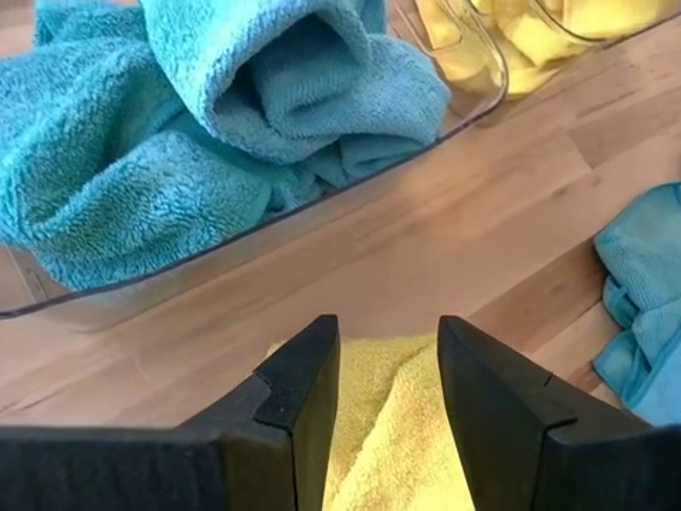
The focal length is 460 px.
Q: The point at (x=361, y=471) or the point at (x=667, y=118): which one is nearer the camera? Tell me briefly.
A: The point at (x=361, y=471) is the nearer one.
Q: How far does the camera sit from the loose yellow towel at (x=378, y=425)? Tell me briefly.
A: Looks like 23.3 centimeters.
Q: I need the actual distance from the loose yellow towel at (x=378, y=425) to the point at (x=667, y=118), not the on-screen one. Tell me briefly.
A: Straight line: 40.3 centimeters.
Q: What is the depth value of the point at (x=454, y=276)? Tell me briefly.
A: Its depth is about 30.3 centimeters.
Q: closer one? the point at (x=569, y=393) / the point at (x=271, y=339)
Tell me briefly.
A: Closer: the point at (x=569, y=393)
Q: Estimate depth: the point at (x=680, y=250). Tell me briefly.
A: The point at (x=680, y=250) sits about 34.8 centimeters away.
